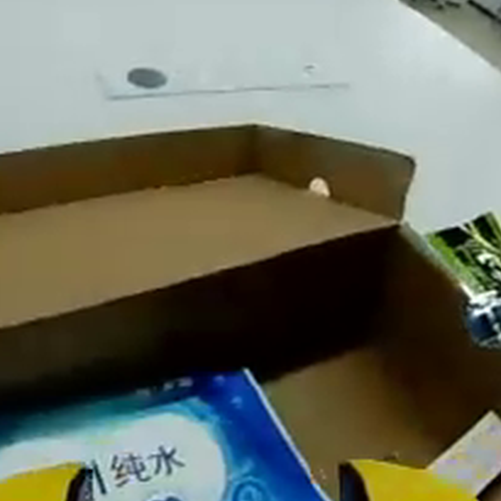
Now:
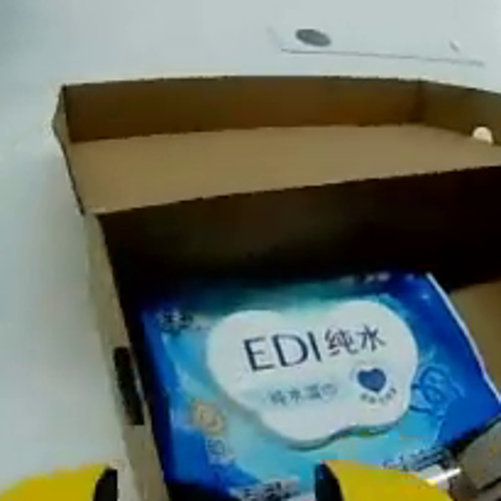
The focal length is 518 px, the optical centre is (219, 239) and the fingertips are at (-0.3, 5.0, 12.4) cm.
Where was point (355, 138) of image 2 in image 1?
[175, 203]
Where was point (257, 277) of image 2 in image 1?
[42, 398]
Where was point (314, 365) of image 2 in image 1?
[98, 500]
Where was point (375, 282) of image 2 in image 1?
[176, 389]
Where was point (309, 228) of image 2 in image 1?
[92, 345]
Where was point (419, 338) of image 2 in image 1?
[229, 450]
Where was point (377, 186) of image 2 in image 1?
[171, 292]
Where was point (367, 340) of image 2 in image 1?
[162, 464]
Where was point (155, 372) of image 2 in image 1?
out of view
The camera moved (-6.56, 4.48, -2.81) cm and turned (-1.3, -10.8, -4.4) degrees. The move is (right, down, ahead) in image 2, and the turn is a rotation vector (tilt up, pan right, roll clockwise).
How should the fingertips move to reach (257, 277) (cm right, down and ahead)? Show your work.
Same point in image 1: (42, 398)
Lens distortion: too large to triangulate
Depth ≈ 26.5 cm
Right of the camera = (x - centre x) × depth / focal length = (257 - 219) × 26.5 / 518 = 1.9 cm
Down from the camera = (y - centre y) × depth / focal length = (277 - 239) × 26.5 / 518 = 1.9 cm
From the fingertips = (right, down, depth) - fingertips = (1.9, 1.9, 26.5) - (-0.3, 5.0, 12.4) = (2.2, -3.1, 14.1) cm
Would closing now pinch that exact spot? no
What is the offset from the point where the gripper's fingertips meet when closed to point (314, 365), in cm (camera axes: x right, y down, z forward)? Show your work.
Same point in image 1: (98, 500)
Lens distortion: too large to triangulate
Depth ≈ 23.6 cm
Right of the camera ≈ 4.5 cm
Down from the camera ≈ 5.9 cm
From the fingertips = (right, down, depth) - fingertips = (4.5, 5.9, 23.6) - (-0.3, 5.0, 12.4) = (4.8, 0.9, 11.2) cm
Would closing now pinch that exact spot? no
